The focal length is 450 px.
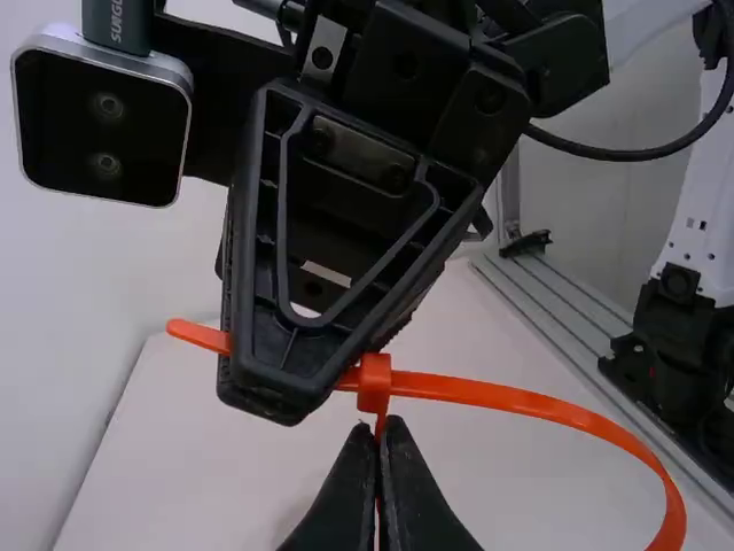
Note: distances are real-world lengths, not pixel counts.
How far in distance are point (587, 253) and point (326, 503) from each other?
1.122 meters

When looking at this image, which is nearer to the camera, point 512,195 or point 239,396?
point 239,396

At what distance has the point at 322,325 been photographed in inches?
3.22

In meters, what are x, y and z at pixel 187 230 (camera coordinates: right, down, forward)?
(-0.364, -0.095, 0.857)

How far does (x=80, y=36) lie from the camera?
0.115 meters

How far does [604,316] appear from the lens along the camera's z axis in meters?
0.659

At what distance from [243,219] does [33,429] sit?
64.2cm

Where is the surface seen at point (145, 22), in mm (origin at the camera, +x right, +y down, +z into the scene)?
(-62, -69, 118)

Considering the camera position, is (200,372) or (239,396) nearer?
(239,396)

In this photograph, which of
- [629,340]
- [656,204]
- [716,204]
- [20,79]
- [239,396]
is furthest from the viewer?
[656,204]

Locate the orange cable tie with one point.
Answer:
(516, 401)

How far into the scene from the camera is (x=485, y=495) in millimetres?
471

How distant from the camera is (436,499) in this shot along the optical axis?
0.062m

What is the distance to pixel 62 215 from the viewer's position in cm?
75.2

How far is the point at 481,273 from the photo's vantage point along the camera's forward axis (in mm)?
891

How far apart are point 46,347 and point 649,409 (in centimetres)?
77.4

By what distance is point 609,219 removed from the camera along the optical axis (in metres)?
1.034
